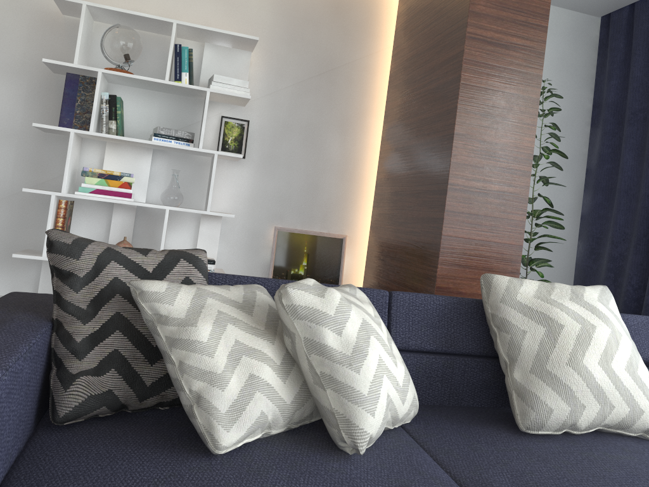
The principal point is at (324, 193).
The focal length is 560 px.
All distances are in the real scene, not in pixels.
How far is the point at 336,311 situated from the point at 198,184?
2.46 meters

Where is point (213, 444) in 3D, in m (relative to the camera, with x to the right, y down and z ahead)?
(-0.21, 0.46, 1.03)

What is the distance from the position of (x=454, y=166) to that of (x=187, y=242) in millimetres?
1763

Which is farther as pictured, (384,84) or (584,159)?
(584,159)

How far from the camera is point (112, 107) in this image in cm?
324

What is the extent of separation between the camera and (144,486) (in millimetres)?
909

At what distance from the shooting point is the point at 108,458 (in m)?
1.00

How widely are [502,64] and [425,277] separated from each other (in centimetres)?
114

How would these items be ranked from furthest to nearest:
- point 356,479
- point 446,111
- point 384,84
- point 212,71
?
point 384,84 → point 212,71 → point 446,111 → point 356,479

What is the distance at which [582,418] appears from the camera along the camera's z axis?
1415 mm

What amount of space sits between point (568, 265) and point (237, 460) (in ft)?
12.0

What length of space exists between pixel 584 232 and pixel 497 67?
1861 mm

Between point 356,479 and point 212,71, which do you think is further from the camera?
point 212,71

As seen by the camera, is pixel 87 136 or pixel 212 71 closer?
pixel 87 136

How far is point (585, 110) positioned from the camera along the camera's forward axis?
164 inches

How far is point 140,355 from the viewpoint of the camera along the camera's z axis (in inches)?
48.1

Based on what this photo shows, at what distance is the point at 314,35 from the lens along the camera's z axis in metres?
3.77

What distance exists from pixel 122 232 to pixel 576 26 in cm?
351

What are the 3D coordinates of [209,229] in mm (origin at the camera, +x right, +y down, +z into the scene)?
(-729, 226, 3550)

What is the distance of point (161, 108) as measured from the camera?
3514mm

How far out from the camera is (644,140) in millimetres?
3698

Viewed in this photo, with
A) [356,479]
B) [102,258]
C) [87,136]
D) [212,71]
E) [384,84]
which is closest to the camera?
[356,479]

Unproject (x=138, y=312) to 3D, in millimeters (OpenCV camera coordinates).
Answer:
(-416, 267, 1251)
